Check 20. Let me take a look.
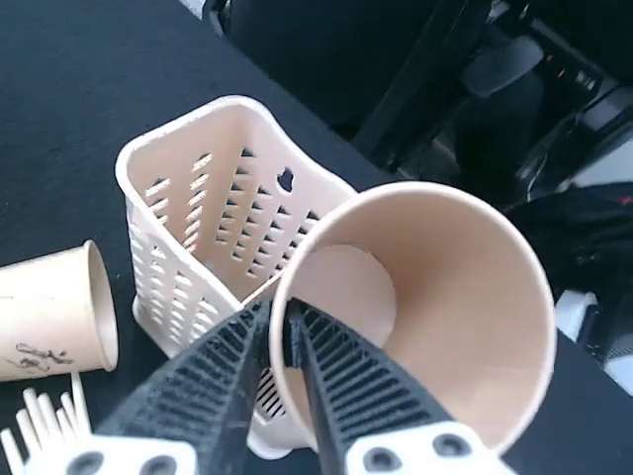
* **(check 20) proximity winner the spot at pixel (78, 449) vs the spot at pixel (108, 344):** spot at pixel (78, 449)
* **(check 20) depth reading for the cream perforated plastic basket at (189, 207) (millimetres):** 235
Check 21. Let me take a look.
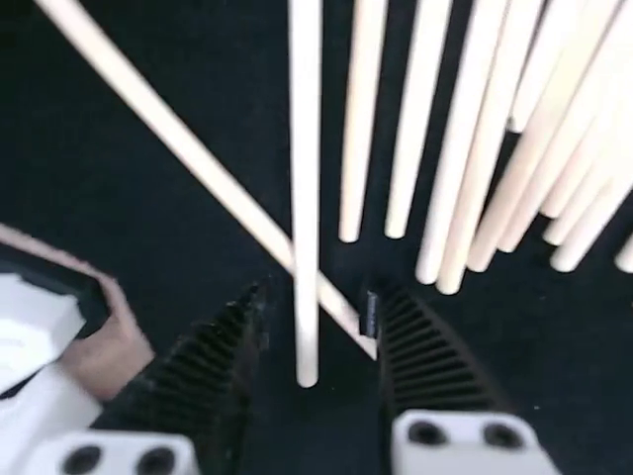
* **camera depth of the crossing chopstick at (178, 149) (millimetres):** 104
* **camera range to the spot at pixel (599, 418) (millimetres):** 146
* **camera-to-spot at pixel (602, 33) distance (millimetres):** 89
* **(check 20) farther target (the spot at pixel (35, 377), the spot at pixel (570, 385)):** spot at pixel (570, 385)
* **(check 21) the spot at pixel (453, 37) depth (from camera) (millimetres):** 91
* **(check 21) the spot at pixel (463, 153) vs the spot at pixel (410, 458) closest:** spot at pixel (410, 458)
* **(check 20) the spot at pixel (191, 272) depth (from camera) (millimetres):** 171
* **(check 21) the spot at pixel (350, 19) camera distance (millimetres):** 91
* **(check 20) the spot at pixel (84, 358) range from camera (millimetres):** 230
